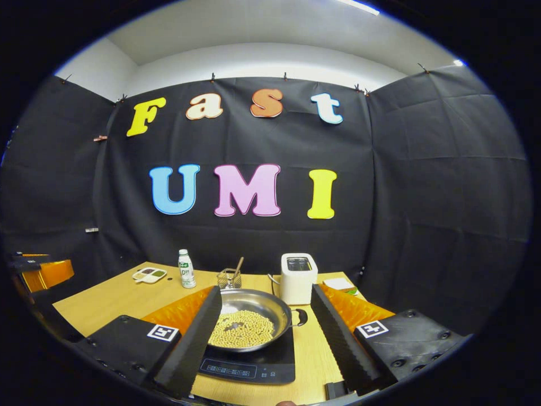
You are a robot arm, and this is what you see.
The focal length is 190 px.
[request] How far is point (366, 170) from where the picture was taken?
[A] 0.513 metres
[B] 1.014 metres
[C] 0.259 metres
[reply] [B]
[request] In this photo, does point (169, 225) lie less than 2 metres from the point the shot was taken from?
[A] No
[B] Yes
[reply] [B]
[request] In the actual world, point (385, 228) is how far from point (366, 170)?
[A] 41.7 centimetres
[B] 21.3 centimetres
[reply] [A]
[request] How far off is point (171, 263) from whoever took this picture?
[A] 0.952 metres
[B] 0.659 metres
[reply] [A]
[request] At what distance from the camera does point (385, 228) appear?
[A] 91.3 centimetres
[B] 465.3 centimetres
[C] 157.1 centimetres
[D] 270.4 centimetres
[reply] [A]
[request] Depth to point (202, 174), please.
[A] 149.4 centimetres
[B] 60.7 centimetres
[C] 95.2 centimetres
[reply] [C]
